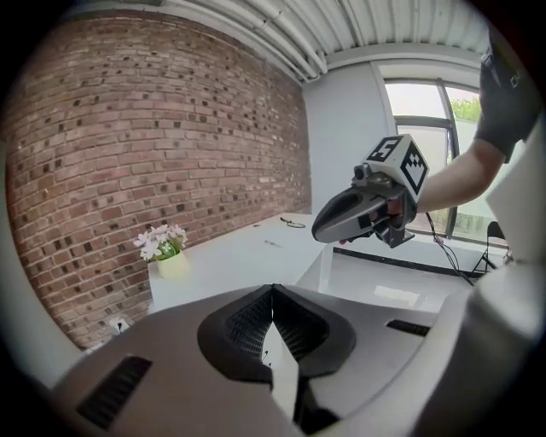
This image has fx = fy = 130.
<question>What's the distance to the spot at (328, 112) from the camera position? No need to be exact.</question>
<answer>142 cm</answer>
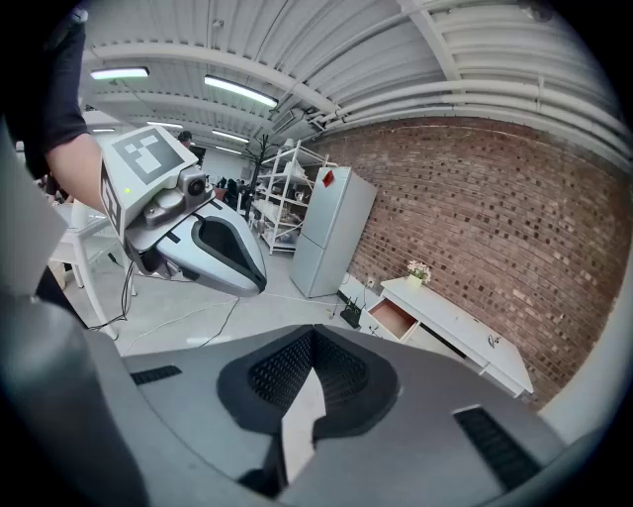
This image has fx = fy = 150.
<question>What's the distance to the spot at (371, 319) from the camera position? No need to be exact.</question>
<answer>88 cm</answer>
